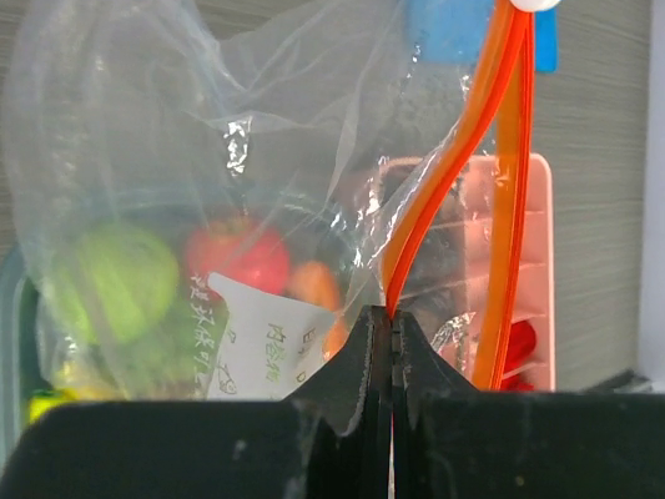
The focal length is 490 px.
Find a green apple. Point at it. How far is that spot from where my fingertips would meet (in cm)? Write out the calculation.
Where the fingertips would meet: at (389, 313), depth ≈ 14.9 cm
Green apple: at (112, 282), depth ≈ 33.6 cm
Forward = object depth - fingertip depth = 33.6 - 14.9 = 18.7 cm
Right of the fingertips ≈ -19.6 cm
Down from the fingertips ≈ 0.2 cm
Distance = sqrt(forward^2 + right^2 + down^2) = sqrt(18.7^2 + (-19.6)^2 + 0.2^2) = 27.1 cm
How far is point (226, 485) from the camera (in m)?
0.030
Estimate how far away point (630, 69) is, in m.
0.769
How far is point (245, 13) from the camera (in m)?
0.406
